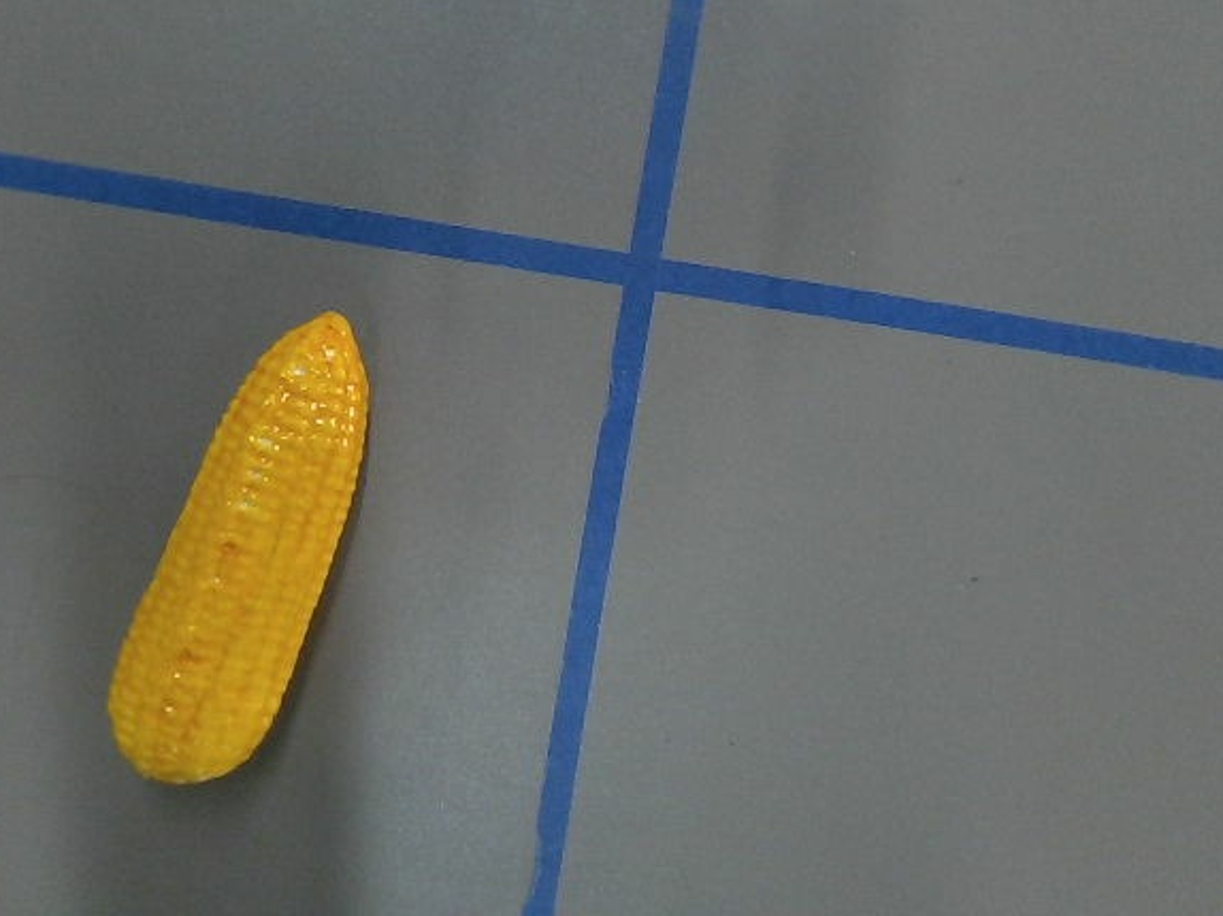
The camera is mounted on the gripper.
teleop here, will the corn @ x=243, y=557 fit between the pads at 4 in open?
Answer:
yes
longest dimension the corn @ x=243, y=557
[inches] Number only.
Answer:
5.3
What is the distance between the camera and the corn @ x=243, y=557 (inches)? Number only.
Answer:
10.3
